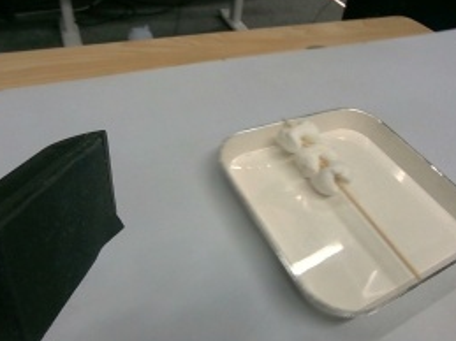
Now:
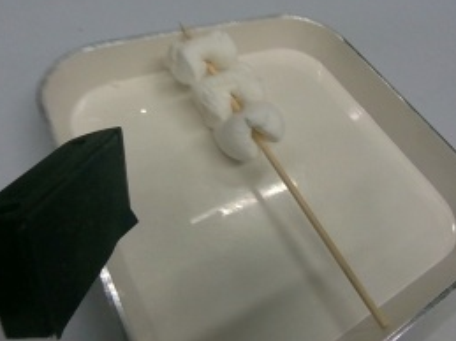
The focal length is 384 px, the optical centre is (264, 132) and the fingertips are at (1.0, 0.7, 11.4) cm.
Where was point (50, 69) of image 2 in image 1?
[221, 145]
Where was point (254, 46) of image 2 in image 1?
[326, 128]
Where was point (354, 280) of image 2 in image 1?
[401, 258]
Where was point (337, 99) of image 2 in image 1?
[378, 158]
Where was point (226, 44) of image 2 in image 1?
[312, 128]
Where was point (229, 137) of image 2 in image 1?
[321, 181]
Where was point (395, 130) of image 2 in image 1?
[419, 177]
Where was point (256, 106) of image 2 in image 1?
[335, 163]
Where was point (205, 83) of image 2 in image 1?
[304, 151]
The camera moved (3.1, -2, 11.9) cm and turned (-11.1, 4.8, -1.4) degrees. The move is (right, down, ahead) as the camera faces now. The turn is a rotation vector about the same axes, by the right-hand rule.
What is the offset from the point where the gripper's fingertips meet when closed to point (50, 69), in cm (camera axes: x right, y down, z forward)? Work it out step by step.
Same point in image 1: (221, 145)
Lens distortion: small
Without the rotation = (221, 145) rotated by (11.1, -4.8, 1.4) degrees = (188, 68)
Disparity in x = 188 - 50 = 138 px
Pixels from centre = 188 - 264 = -76 px
Depth = (focal length × move right - pixels from centre × move ahead) / disparity = (384 × 3.1 - (-76) × 11.9) / 138 = (1190.4 - (-904.4)) / 138 = 2094.8 / 138 = 15.2 cm
Right of the camera = (x - centre x) × depth / focal length = (50 - 264) × 15.2 / 384 = -8.5 cm
Down from the camera = (y - centre y) × depth / focal length = (69 - 132) × 15.2 / 384 = -2.5 cm
From the fingertips = (right, down, depth) - fingertips = (-8.5, -2.5, 15.2) - (1.0, 0.7, 11.4) = (-9.5, -3.2, 3.8) cm
Between the fingers? no
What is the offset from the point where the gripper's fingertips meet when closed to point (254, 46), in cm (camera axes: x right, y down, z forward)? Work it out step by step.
Same point in image 1: (326, 128)
Lens distortion: small
Without the rotation = (326, 128) rotated by (11.1, -4.8, 1.4) degrees = (295, 54)
Disparity in x = 295 - 254 = 41 px
Pixels from centre = 295 - 264 = 31 px
Depth = (focal length × move right - pixels from centre × move ahead) / disparity = (384 × 3.1 - 31 × 11.9) / 41 = (1190.4 - 368.9) / 41 = 821.5 / 41 = 20.0 cm
Right of the camera = (x - centre x) × depth / focal length = (254 - 264) × 20.0 / 384 = -0.5 cm
Down from the camera = (y - centre y) × depth / focal length = (46 - 132) × 20.0 / 384 = -4.5 cm
From the fingertips = (right, down, depth) - fingertips = (-0.5, -4.5, 20.0) - (1.0, 0.7, 11.4) = (-1.5, -5.2, 8.6) cm
Between the fingers? no
